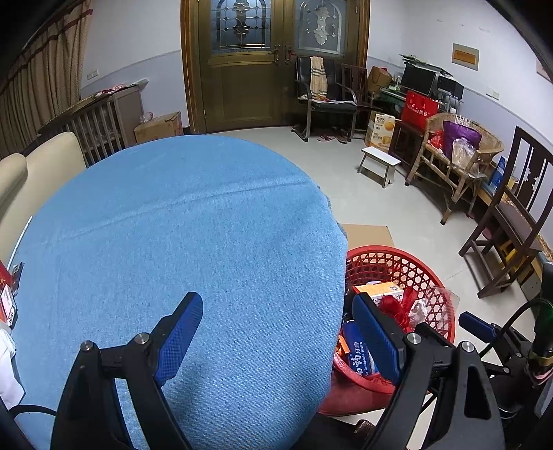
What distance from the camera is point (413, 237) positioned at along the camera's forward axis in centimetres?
114.1

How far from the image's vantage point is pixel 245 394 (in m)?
0.148

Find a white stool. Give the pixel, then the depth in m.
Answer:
(380, 154), 1.456 m

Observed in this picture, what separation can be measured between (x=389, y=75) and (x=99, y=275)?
3.119m

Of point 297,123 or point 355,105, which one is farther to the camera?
point 297,123

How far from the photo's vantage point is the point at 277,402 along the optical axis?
0.143m

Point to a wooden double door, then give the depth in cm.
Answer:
(272,62), 183.4 cm

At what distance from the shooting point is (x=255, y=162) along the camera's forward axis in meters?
0.426

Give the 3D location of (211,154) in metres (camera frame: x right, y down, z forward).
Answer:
(-0.154, -0.197, 0.462)

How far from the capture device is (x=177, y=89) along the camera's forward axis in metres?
1.778

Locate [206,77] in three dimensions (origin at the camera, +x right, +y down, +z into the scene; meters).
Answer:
(-0.777, -1.812, 1.800)

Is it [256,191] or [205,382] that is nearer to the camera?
[205,382]

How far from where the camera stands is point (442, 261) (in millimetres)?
1004

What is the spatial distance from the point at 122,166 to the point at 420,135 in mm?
1925

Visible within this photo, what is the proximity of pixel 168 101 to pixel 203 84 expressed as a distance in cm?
45.7

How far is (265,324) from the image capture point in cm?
19.6

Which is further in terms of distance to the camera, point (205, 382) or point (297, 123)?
point (297, 123)

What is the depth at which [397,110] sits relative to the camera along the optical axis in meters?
1.972

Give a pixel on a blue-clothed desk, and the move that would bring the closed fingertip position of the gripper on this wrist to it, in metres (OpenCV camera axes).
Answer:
[180,249], offset (-0.126, -0.019, 0.130)

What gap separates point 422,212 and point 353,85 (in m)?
1.887
